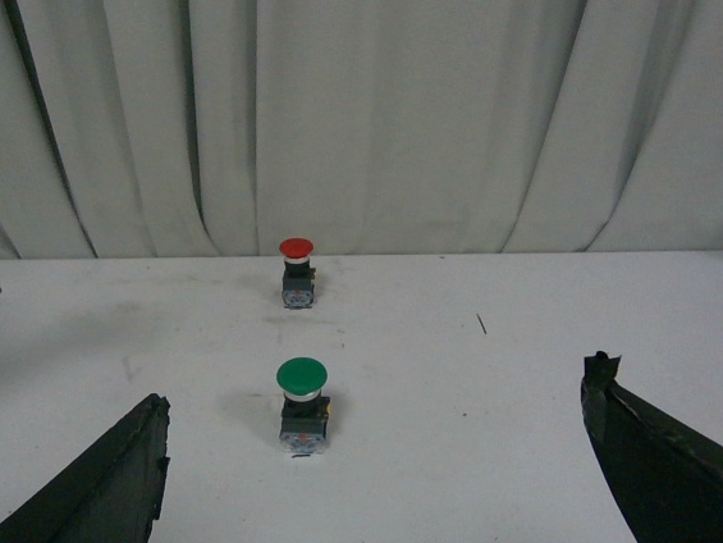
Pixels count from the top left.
[request] To grab the green button, do I steer left or right?
A. left B. right
[reply] A.
[request] From the camera, how far is the green button?
A. 156.0 cm B. 61.2 cm C. 38.3 cm D. 97.7 cm
[reply] C.
